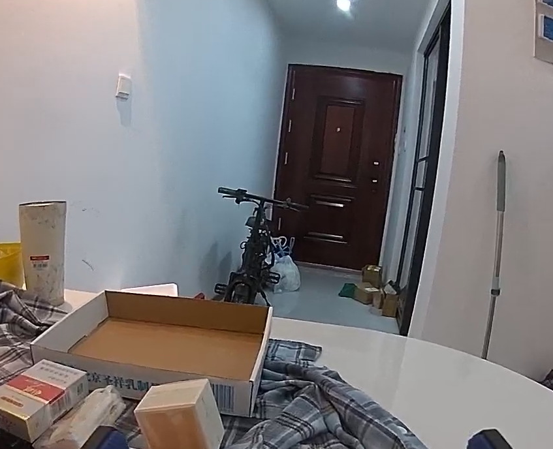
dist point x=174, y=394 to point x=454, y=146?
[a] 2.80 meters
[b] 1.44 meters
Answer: [b] 1.44 meters
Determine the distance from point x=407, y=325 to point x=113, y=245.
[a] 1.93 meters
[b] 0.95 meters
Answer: [a] 1.93 meters
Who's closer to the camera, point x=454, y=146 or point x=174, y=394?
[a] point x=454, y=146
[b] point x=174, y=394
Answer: [b] point x=174, y=394
